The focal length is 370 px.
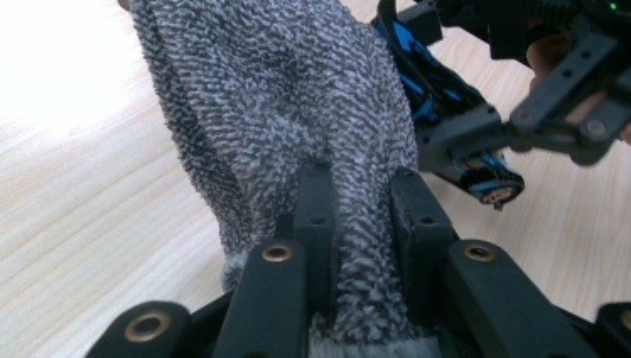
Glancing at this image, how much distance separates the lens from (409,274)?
7.8 cm

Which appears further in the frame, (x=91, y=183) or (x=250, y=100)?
(x=91, y=183)

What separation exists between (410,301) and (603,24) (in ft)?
0.46

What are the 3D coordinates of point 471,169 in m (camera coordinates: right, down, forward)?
(0.080, -0.005, 0.186)

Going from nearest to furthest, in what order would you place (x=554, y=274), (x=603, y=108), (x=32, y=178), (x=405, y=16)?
(x=603, y=108)
(x=405, y=16)
(x=32, y=178)
(x=554, y=274)

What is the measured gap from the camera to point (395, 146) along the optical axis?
104 millimetres

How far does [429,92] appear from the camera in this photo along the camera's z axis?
0.16m

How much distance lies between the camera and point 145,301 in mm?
199

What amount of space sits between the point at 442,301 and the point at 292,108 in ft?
0.22

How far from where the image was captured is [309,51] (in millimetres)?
106

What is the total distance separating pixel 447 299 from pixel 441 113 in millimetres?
106

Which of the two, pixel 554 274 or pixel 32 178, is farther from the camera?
pixel 554 274

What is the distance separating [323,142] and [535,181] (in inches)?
10.96

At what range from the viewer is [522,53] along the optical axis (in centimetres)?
19.6

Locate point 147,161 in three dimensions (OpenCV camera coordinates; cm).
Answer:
(-11.0, -1.2, 24.2)

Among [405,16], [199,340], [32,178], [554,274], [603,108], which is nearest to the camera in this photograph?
[199,340]

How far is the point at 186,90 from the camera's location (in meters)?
0.11

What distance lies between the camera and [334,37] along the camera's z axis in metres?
0.11

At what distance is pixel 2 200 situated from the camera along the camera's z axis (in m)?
0.21

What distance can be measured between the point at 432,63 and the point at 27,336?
233 millimetres

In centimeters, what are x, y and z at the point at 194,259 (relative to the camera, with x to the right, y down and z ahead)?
(-7.0, 4.6, 21.3)

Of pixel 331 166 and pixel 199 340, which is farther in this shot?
pixel 331 166

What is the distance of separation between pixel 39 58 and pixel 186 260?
196 mm
